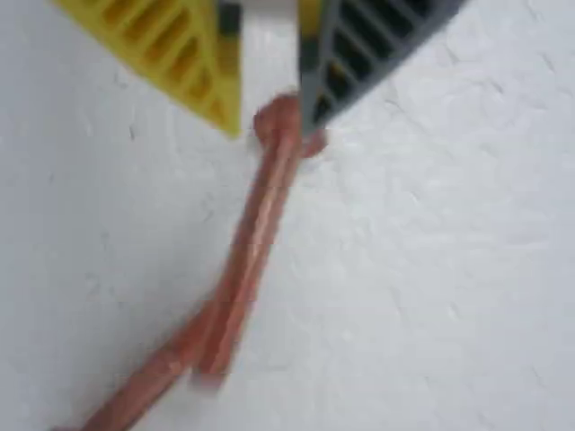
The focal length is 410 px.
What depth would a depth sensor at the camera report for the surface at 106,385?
It's roughly 24 cm from the lens.

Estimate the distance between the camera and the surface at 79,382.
It's roughly 24 cm from the lens.

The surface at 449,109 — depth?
Estimated at 24 cm.

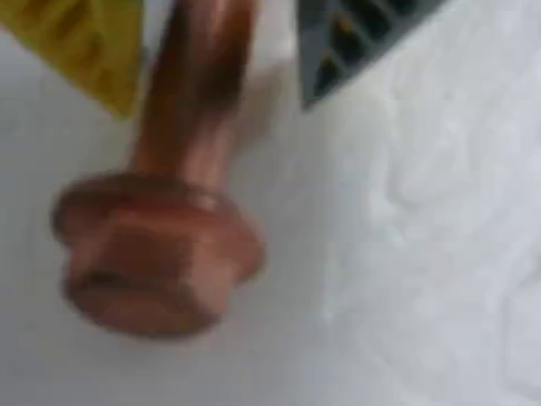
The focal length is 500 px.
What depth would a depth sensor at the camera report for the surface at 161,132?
It's roughly 10 cm from the lens.

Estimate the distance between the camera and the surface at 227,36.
It's roughly 11 cm from the lens.

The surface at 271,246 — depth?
Estimated at 12 cm.

